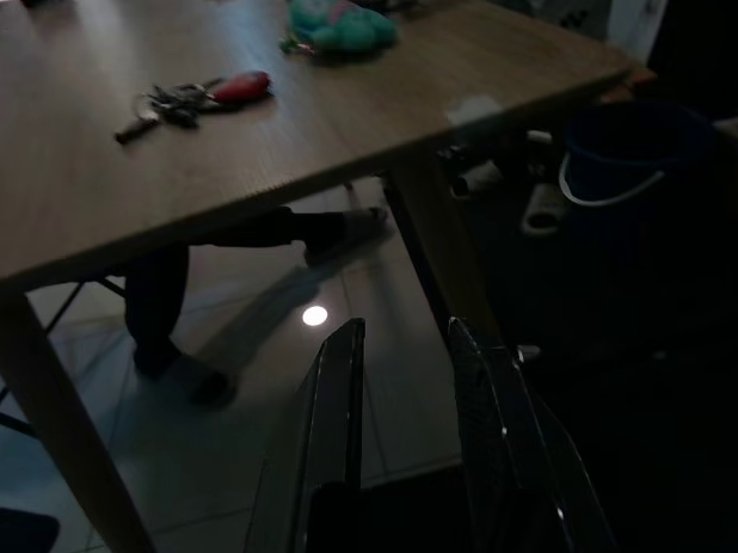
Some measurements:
So which is further, point [268, 163] or point [197, 78]?
[A] point [268, 163]
[B] point [197, 78]
[B] point [197, 78]
So which is further, point [446, 219] or point [456, 140]?
[A] point [456, 140]
[B] point [446, 219]
[B] point [446, 219]
So which is further, point [450, 308] or point [354, 86]?
[A] point [450, 308]
[B] point [354, 86]
[A] point [450, 308]
How far does point [450, 308] sit from point [354, 86]?
[A] 15.0 cm
[B] 28.4 cm
[C] 53.6 cm
[D] 101.2 cm
[B] 28.4 cm
If I drew a straight line from point [197, 78] to point [456, 140], how long would it be?
[A] 61.3 cm
[B] 29.1 cm
[C] 42.2 cm
[B] 29.1 cm
camera to point [93, 146] distance pls
[A] 67.7 cm
[B] 117.4 cm
[C] 39.0 cm
[C] 39.0 cm
